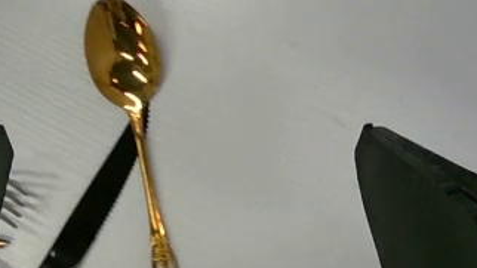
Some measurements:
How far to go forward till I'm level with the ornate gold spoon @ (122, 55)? Estimated 13.4 centimetres.
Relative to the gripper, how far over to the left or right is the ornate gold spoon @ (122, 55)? Probably 3.3 centimetres left.
